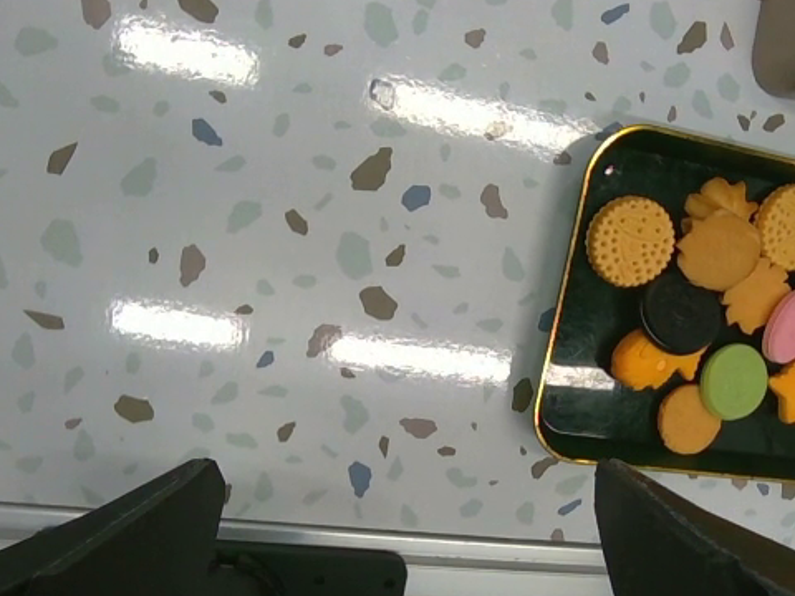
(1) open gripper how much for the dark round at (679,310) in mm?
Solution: 45 mm
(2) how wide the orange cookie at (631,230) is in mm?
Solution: 48 mm
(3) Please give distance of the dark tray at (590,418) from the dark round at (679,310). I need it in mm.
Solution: 80 mm
